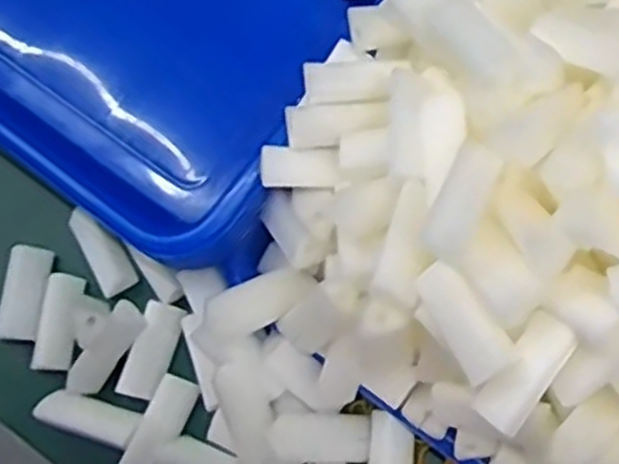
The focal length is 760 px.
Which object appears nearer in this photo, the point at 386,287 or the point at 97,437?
the point at 386,287

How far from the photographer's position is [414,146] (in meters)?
0.289

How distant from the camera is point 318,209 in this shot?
314 mm

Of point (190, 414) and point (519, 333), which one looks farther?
point (190, 414)

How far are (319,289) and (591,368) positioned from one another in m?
0.110

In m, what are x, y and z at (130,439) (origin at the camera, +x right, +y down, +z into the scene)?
(-0.078, 0.094, 0.364)

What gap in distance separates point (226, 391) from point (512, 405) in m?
0.130

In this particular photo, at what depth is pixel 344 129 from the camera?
1.053ft

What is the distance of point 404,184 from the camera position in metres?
0.287

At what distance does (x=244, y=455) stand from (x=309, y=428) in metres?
0.029

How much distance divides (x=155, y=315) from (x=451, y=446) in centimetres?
15.7

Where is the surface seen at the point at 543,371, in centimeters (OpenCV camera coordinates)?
(8.4, 5.0, 26.1)

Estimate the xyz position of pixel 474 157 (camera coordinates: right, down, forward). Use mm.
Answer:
(60, -27, 268)

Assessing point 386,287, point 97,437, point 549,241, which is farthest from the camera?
point 97,437

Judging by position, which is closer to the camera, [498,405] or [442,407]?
[498,405]

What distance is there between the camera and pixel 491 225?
10.37 inches

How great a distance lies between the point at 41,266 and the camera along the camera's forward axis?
1.322 feet

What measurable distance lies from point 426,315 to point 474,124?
0.244 feet

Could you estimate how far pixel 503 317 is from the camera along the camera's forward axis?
0.259 m

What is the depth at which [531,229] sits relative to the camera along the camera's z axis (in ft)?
0.839

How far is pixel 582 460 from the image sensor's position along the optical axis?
0.864 ft

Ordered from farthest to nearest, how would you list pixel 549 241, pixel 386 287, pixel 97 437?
pixel 97 437
pixel 386 287
pixel 549 241

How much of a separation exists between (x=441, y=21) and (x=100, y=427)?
0.240 m
